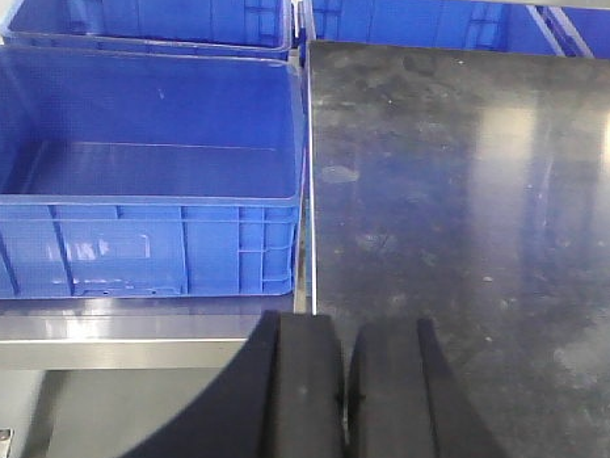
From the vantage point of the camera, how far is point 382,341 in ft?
0.356

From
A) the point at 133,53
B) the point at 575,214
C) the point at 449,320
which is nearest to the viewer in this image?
the point at 449,320

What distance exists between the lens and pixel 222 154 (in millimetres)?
1024

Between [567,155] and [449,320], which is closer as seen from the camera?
[449,320]

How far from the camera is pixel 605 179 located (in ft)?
1.369

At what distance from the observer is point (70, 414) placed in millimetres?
1122

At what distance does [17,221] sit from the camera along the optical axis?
2.328ft

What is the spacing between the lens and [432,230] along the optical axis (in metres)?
0.372

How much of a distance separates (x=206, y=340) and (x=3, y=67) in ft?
1.584

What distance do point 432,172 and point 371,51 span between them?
0.501ft

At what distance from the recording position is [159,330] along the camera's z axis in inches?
30.57

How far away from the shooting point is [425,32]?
112.4 cm

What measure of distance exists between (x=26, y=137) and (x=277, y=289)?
1.522ft

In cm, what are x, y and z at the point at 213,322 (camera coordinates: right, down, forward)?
(-11.0, 11.2, 79.0)

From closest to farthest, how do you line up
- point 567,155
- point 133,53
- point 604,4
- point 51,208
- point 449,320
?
1. point 449,320
2. point 567,155
3. point 604,4
4. point 51,208
5. point 133,53

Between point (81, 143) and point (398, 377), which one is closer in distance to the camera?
point (398, 377)

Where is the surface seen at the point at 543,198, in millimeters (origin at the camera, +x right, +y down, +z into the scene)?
(148, -19, 398)

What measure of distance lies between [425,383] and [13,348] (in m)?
0.751

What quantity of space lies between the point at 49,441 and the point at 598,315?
3.231ft

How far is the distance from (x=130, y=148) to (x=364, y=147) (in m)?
0.676

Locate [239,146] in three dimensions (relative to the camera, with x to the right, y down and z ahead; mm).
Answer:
(-104, -132, 1038)

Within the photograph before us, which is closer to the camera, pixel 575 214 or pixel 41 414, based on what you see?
pixel 575 214

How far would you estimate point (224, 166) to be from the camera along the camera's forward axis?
1006 millimetres
